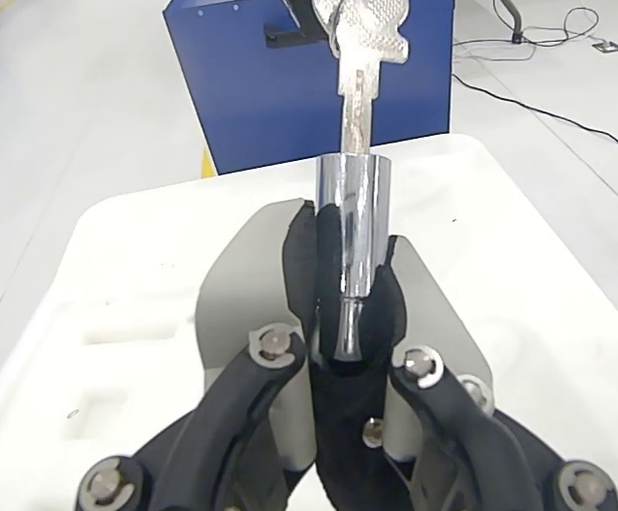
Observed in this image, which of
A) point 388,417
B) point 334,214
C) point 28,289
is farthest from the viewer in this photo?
point 28,289

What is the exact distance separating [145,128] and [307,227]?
229.6cm

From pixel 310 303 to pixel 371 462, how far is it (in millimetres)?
41

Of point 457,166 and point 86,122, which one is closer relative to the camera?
point 457,166

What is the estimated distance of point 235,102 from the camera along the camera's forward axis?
716mm

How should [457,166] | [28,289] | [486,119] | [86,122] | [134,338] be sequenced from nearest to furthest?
[134,338] → [457,166] → [28,289] → [486,119] → [86,122]

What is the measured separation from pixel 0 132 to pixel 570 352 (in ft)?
9.163

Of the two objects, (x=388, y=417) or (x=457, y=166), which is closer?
(x=388, y=417)

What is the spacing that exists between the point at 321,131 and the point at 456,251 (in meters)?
0.334

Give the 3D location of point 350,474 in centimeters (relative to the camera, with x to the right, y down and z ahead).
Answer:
(1.0, 5.3, 11.2)

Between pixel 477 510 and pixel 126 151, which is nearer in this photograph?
pixel 477 510

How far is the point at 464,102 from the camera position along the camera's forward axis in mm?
1987

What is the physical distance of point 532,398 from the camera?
37.4 centimetres

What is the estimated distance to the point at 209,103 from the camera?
72.0 cm

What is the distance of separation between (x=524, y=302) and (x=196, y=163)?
1.677m

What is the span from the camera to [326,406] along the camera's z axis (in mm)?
110

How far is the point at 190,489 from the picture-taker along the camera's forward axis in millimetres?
69

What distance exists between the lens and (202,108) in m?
0.725

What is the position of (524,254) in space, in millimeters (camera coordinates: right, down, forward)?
(238, -1, 493)

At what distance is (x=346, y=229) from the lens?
11.1 cm

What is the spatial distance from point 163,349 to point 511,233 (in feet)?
1.296

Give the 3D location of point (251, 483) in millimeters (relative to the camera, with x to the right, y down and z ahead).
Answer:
(-10, 39, 81)

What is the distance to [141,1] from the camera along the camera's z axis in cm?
384.7
